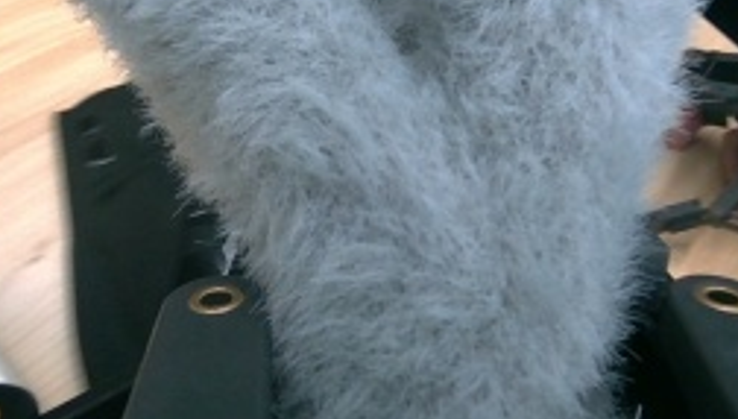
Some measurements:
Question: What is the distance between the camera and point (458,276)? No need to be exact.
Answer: 7cm

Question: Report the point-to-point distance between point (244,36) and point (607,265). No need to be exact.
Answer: 5cm

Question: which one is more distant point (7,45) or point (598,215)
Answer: point (7,45)

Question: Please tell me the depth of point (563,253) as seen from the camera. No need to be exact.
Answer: 7cm

